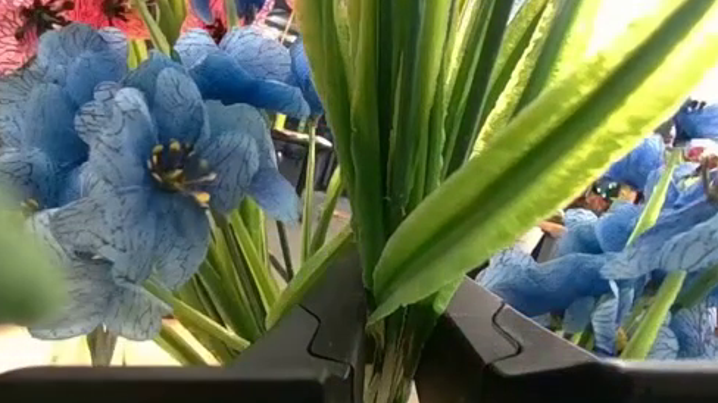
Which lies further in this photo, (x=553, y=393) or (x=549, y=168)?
(x=549, y=168)

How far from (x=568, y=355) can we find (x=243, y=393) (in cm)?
4.4

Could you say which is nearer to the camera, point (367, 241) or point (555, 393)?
point (555, 393)

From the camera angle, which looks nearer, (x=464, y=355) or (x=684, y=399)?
(x=684, y=399)

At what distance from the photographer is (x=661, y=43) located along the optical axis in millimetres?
67

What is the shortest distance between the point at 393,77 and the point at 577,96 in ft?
0.096

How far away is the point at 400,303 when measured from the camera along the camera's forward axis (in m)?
0.080

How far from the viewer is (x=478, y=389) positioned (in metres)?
0.062

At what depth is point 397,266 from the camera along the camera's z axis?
79 mm

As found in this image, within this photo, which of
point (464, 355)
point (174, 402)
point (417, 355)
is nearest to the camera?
point (174, 402)

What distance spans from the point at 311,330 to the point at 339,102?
0.041 m

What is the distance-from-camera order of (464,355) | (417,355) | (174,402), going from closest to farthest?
(174,402) → (464,355) → (417,355)

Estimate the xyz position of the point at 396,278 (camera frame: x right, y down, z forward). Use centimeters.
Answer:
(0.6, 1.3, 8.0)

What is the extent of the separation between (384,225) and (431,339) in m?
0.021

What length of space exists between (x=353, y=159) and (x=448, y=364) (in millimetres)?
37

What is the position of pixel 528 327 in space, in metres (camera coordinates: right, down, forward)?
(0.024, 0.018, 0.069)

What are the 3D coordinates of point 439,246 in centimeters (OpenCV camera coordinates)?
(1.3, 0.7, 7.7)

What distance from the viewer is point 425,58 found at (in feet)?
0.262

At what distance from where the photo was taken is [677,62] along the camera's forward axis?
0.068 metres

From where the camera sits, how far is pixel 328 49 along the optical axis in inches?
3.29

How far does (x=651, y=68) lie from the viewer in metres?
0.068

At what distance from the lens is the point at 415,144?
8.4 centimetres
